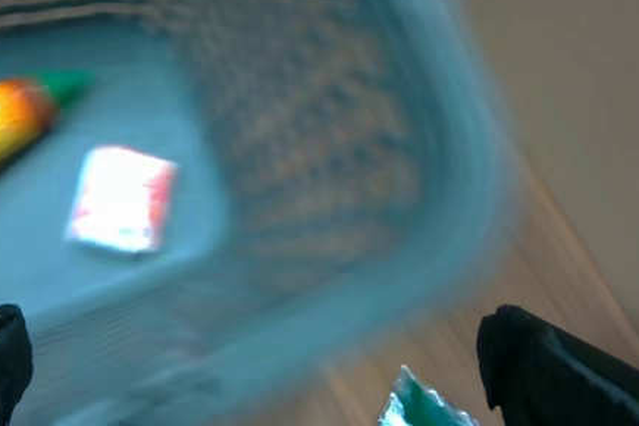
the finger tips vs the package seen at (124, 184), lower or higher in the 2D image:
lower
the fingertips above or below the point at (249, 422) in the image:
above
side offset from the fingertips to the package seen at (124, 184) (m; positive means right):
-0.109
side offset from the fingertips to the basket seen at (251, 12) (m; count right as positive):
-0.005
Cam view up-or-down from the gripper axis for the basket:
up
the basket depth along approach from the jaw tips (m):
0.238
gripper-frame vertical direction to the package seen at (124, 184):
down
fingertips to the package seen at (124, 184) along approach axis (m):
0.264
